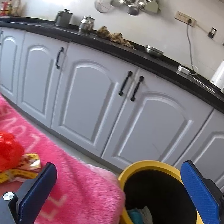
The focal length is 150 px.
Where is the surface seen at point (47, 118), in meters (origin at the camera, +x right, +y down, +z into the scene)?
(-0.445, 0.041, 0.983)

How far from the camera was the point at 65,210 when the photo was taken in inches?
7.18

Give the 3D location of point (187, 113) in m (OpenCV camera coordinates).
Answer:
(0.344, 0.001, 0.642)

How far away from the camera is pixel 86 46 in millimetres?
704

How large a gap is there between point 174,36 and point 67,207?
1225 mm

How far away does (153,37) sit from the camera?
3.489 ft

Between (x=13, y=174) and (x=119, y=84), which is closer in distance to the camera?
(x=13, y=174)

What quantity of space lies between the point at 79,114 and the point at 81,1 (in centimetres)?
109.5

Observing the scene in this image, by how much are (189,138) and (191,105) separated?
16.8cm

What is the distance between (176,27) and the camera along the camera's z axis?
3.193 ft

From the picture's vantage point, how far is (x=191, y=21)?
91.0 cm

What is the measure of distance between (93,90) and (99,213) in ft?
2.110

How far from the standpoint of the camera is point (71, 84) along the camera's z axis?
81.3cm

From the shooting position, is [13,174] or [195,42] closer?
[13,174]

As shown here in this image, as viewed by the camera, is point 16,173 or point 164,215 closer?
point 16,173

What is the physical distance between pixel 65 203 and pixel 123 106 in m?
0.597

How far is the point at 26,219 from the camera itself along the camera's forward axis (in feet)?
0.188

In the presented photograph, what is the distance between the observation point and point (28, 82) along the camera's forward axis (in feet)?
3.075

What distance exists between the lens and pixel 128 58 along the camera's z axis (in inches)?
25.43

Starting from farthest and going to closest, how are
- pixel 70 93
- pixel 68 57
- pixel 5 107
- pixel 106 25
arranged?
pixel 106 25 > pixel 70 93 > pixel 68 57 > pixel 5 107

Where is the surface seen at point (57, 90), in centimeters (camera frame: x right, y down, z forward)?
(-32.1, -12.9, 86.4)

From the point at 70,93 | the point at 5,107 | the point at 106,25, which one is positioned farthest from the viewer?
the point at 106,25

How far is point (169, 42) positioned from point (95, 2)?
2.400 feet
